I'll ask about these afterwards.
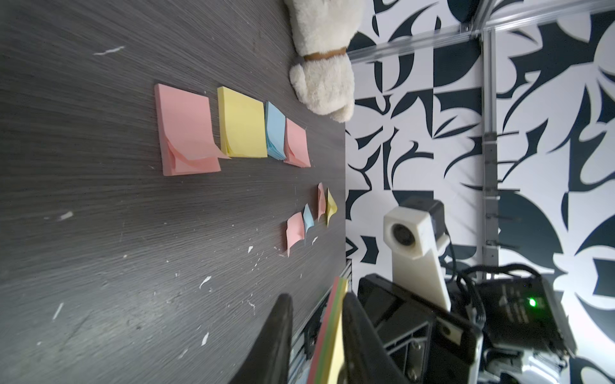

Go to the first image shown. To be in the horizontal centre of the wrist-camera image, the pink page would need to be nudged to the right.
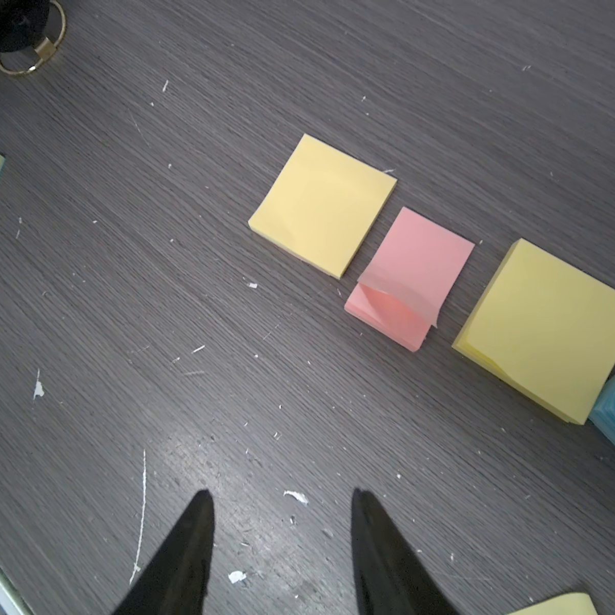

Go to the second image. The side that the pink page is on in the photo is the right.
